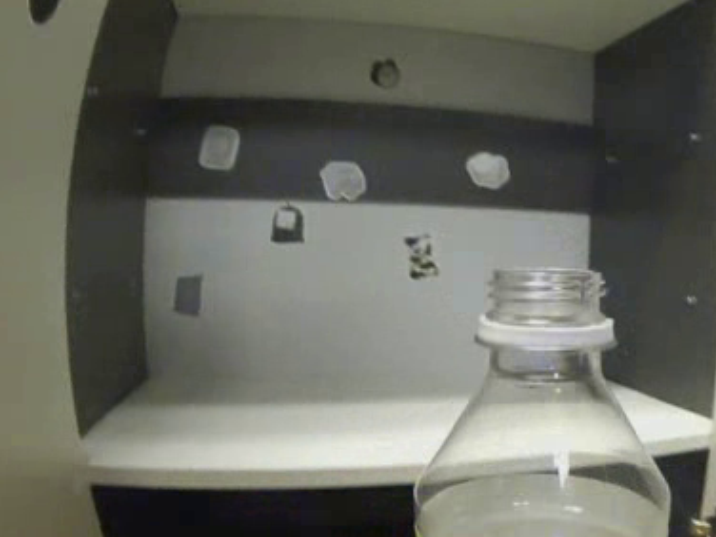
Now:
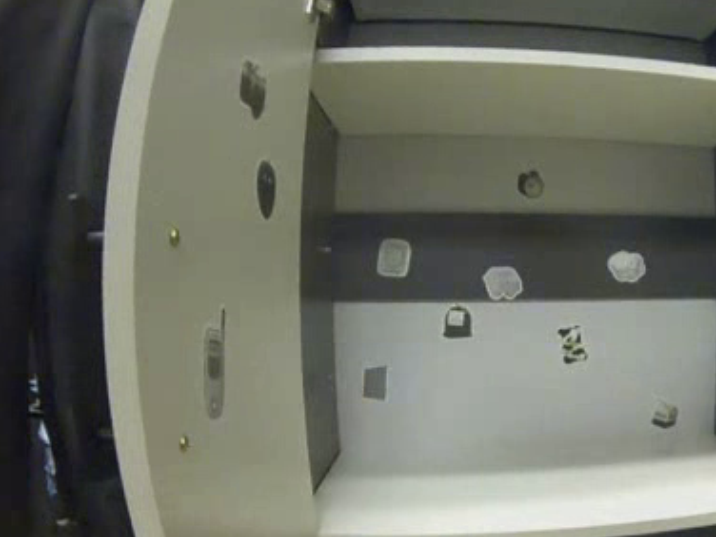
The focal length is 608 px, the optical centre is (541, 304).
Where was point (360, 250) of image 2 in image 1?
[182, 139]
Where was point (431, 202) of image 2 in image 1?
[270, 88]
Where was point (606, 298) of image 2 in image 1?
[462, 204]
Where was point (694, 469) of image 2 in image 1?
[559, 404]
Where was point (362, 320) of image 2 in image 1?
[178, 221]
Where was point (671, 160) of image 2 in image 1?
[547, 62]
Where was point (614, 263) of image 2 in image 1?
[473, 166]
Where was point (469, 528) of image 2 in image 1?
[276, 460]
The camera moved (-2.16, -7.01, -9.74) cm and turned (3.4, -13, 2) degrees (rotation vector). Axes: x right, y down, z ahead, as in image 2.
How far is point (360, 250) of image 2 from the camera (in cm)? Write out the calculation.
Match in image 1: (182, 139)
Lens distortion: too large to triangulate
Depth ≈ 69.6 cm
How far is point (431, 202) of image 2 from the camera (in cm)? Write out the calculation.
Match in image 1: (270, 88)
Lens distortion: too large to triangulate
Depth ≈ 71.2 cm
